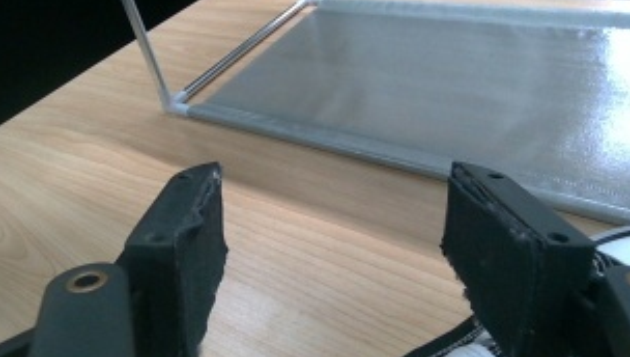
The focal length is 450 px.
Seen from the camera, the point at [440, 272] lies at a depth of 26.3 centimetres.
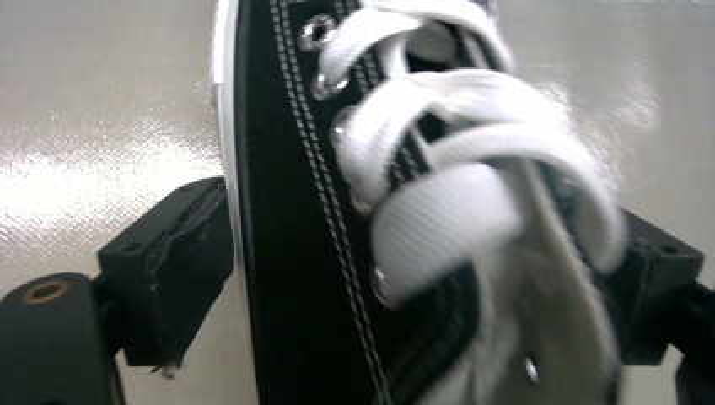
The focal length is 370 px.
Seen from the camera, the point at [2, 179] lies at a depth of 14.2 centimetres.
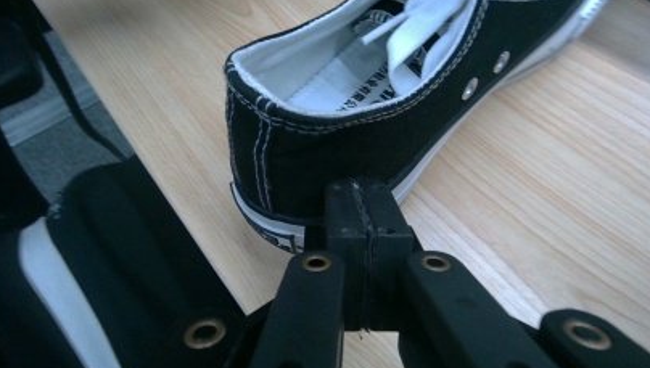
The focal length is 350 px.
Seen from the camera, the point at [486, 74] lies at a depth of 14.7 centimetres.
